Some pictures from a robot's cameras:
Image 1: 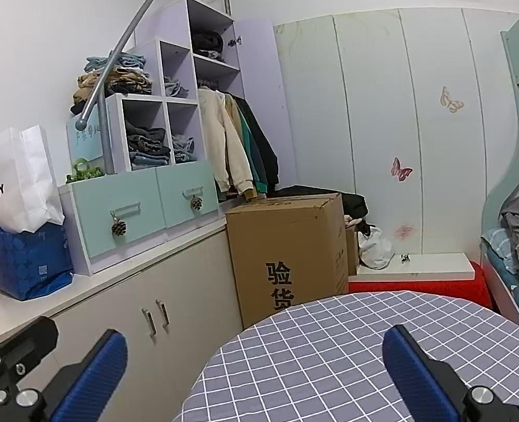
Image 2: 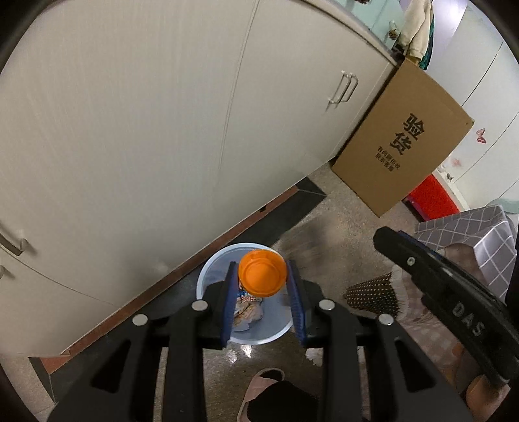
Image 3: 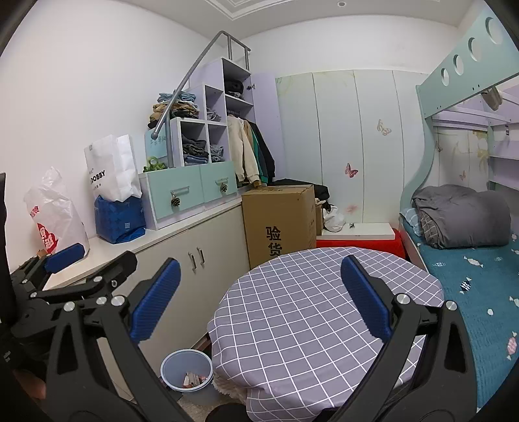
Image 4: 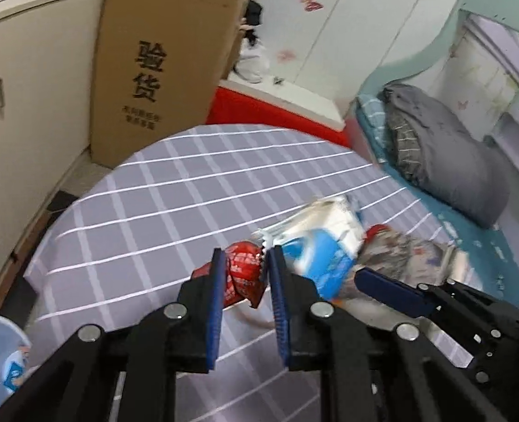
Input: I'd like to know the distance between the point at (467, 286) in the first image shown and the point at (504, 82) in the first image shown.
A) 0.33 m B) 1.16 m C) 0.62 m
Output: B
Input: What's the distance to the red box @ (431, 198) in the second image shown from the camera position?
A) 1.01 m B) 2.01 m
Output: A
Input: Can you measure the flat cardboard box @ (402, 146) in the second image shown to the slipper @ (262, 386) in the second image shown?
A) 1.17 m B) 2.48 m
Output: A
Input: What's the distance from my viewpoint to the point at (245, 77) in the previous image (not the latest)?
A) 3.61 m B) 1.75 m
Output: B
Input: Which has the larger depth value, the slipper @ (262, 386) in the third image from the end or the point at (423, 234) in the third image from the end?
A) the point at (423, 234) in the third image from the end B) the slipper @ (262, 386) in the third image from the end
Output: B
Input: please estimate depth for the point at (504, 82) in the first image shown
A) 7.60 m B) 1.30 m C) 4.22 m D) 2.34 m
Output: B
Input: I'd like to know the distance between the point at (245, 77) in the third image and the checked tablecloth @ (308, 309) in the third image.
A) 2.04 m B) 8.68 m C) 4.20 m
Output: A
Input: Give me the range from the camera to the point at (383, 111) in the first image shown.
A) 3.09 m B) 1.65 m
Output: B
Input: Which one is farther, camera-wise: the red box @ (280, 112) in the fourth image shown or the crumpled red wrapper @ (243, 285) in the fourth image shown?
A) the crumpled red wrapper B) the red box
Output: B
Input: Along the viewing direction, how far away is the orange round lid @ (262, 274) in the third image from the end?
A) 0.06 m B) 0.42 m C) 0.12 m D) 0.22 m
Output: C
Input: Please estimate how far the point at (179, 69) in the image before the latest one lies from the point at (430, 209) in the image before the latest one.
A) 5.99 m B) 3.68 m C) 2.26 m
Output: C
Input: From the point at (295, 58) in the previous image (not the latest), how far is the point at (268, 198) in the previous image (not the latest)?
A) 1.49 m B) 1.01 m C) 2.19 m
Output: A
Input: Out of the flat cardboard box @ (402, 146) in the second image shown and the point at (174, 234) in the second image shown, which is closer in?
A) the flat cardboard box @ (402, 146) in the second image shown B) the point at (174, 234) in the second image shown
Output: B
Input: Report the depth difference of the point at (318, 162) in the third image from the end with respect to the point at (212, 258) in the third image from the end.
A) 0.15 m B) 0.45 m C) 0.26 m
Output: B
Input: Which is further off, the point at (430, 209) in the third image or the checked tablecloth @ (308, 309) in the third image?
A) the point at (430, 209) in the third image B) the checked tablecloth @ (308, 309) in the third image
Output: A
